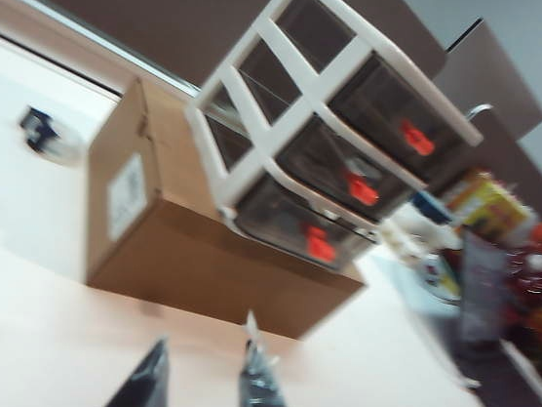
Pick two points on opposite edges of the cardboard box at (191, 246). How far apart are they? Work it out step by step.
Actual size ≈ 24.9 cm
Edge pixels: (91, 149), (281, 334)
Apparent size = sqrt((281 - 91)^2 + (334 - 149)^2) = 265 px
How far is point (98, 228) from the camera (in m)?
0.320
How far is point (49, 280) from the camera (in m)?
0.289
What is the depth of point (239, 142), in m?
0.359
